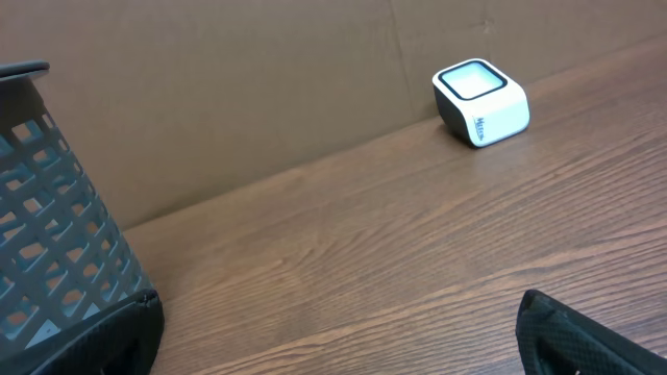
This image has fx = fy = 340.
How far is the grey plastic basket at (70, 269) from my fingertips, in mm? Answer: approximately 264mm
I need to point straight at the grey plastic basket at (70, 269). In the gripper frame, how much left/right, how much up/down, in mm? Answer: left by 205mm, down by 98mm
